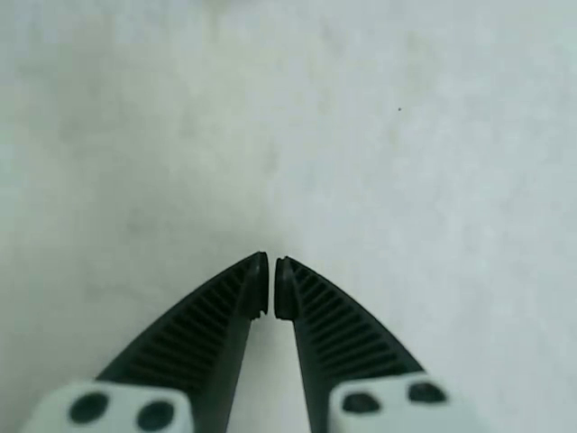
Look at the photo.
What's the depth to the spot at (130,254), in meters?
Depth: 0.145 meters.
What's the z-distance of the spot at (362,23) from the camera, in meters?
Estimated at 0.153 meters.
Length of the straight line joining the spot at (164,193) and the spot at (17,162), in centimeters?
approx 5.5 centimeters
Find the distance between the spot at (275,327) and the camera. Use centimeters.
It's roughly 14.4 centimeters from the lens.
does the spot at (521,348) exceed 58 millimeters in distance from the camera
Yep.
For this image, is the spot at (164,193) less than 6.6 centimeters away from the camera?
Nope.
